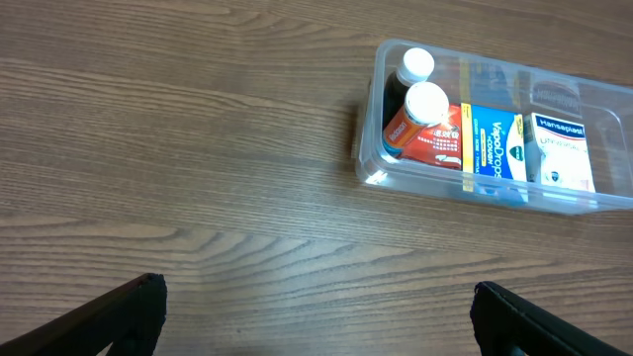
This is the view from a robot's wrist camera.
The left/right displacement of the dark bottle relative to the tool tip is 8 cm right.
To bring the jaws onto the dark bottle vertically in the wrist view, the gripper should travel 3 cm up.
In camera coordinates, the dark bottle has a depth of 29 cm.
